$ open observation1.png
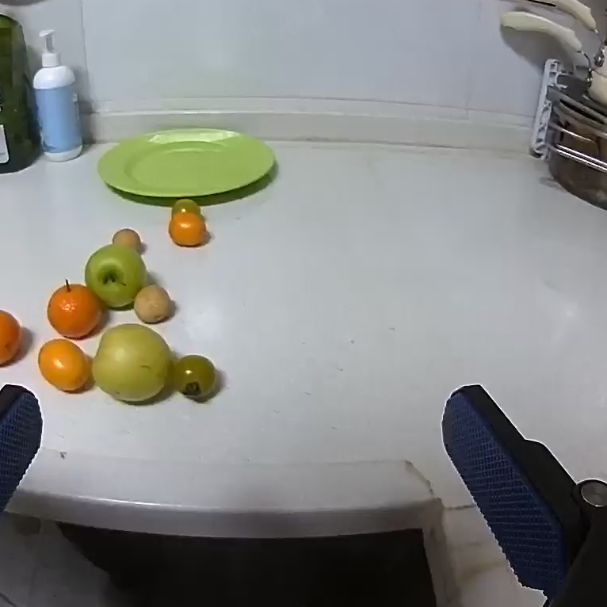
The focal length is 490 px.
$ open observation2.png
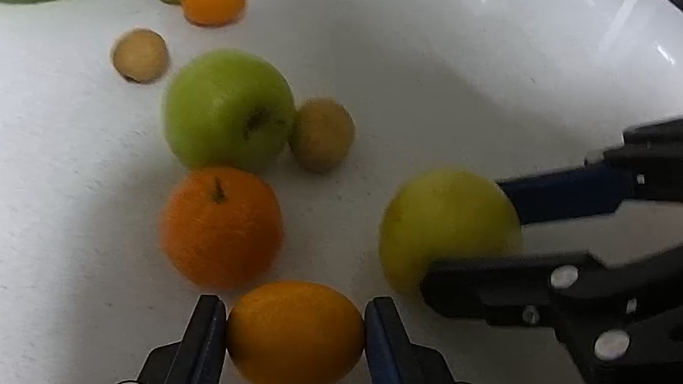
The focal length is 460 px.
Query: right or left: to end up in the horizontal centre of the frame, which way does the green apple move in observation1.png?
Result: right
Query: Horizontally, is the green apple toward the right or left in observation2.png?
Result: left
